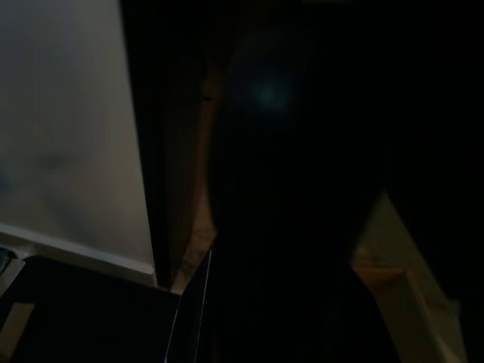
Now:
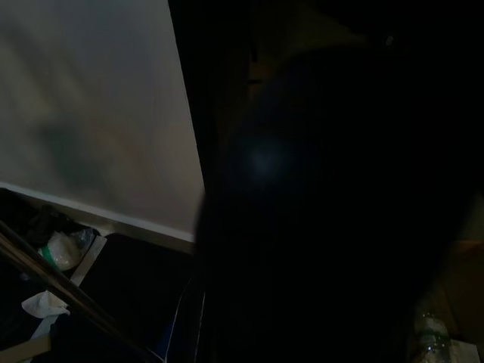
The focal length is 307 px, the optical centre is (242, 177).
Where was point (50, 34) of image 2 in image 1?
out of view
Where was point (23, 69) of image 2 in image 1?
out of view
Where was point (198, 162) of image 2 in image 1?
[140, 184]
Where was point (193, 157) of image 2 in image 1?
[135, 178]
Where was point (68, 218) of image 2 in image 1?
out of view
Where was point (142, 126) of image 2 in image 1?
[75, 142]
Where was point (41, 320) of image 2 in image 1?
out of view
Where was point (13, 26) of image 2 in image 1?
out of view
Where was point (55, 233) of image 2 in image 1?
out of view
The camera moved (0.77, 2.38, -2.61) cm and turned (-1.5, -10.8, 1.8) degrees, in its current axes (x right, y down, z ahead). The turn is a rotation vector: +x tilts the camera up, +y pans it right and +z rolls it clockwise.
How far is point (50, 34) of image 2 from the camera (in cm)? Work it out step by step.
In image 1: out of view, so can't triangulate
Depth ≈ 37.2 cm
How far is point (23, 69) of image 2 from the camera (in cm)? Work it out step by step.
In image 1: out of view, so can't triangulate
Depth ≈ 43.5 cm
